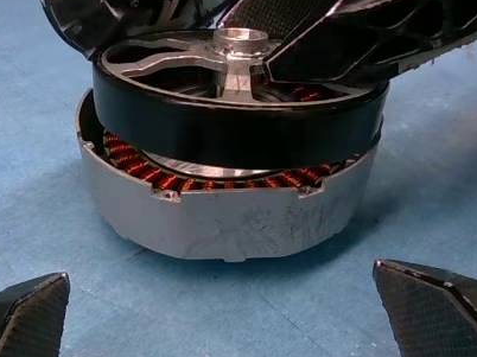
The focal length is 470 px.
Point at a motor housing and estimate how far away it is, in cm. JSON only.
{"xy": [223, 217], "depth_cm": 12.0}
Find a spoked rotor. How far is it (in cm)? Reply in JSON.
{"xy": [236, 110], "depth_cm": 10.4}
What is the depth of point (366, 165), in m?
0.128
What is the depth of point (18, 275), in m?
0.141
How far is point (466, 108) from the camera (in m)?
0.201
